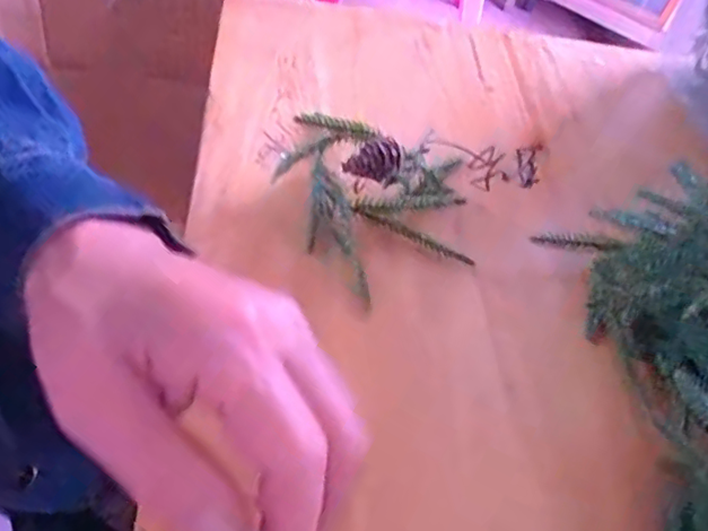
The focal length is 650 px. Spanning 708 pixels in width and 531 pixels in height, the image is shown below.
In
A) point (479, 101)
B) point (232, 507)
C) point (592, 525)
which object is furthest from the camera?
point (479, 101)

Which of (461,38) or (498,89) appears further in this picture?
(461,38)

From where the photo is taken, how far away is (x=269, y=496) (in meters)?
0.180

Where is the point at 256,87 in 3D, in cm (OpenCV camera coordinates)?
(-6.7, -12.2, 44.8)

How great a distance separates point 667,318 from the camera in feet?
1.080

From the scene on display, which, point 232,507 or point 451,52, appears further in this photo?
point 451,52

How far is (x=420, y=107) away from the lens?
462 mm

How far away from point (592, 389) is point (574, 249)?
0.086 metres

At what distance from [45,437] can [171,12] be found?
0.832 m

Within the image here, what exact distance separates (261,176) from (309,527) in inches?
9.91

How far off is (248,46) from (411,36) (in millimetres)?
134

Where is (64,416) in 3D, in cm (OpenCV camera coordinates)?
(-8.2, 4.3, 18.6)

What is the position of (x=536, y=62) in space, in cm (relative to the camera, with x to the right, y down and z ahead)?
(15.0, -16.6, 52.8)

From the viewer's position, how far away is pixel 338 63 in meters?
0.476

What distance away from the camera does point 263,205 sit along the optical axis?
37.1 centimetres

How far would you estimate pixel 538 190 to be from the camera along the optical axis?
43.1cm

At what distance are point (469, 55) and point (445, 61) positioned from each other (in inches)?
0.91

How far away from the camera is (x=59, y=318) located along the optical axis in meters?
0.193

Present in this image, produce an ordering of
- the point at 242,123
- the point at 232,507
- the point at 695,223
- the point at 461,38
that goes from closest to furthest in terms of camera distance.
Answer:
the point at 232,507 < the point at 695,223 < the point at 242,123 < the point at 461,38

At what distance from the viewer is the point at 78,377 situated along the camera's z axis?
18.5 cm

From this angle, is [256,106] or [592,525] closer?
[592,525]

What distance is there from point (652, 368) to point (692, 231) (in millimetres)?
77

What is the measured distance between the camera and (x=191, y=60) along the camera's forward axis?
1038mm
